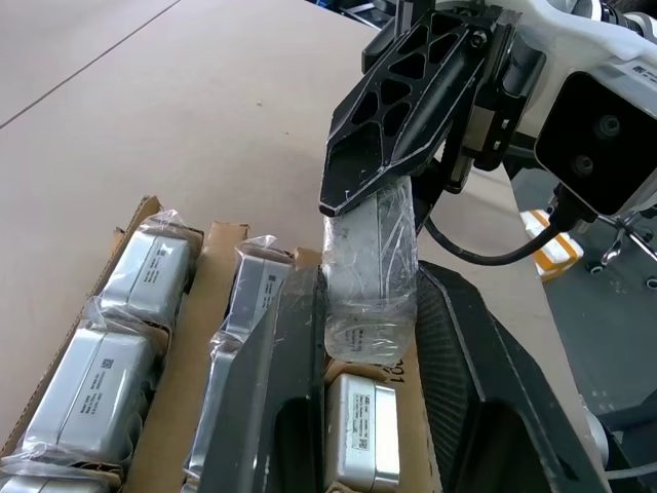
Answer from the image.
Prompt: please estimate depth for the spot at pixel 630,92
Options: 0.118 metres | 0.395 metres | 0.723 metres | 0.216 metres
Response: 0.118 metres

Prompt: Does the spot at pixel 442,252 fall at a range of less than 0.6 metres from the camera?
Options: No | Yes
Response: Yes

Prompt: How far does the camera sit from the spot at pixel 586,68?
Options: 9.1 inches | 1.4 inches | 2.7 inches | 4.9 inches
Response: 4.9 inches

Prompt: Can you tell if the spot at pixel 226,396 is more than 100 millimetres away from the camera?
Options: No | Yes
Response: No

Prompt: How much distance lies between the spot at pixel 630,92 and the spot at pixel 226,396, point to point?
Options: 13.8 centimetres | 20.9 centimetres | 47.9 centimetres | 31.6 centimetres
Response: 13.8 centimetres

